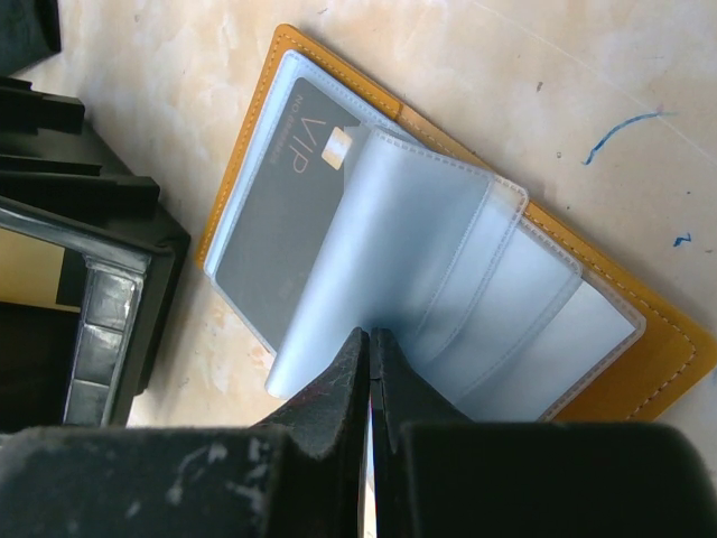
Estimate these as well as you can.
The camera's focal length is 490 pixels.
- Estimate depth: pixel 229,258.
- Around 189 mm
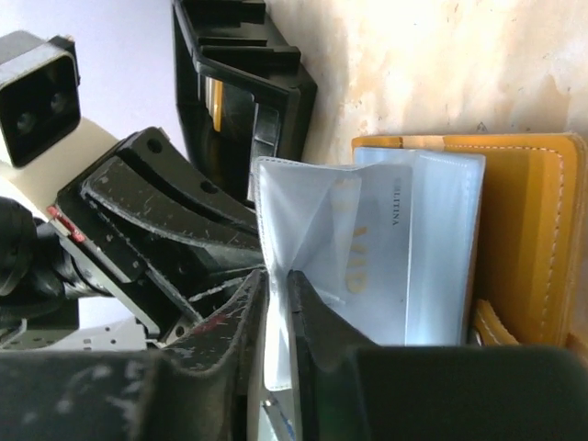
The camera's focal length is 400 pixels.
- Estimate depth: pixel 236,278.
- Around 194 mm
